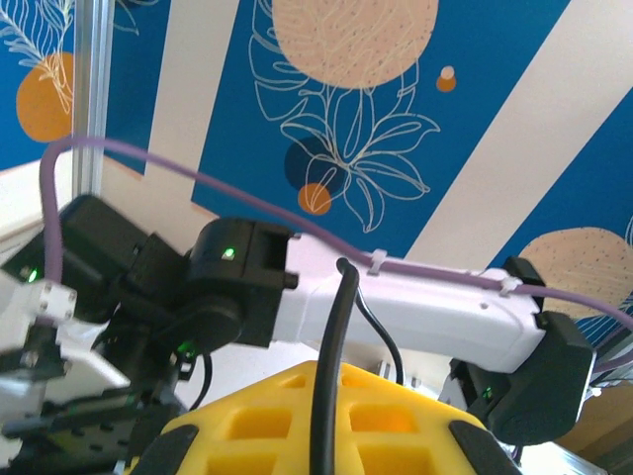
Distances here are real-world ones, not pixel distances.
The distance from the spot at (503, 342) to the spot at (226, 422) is 9.8 inches.
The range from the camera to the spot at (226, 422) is 2.6 inches.
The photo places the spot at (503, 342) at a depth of 10.5 inches.
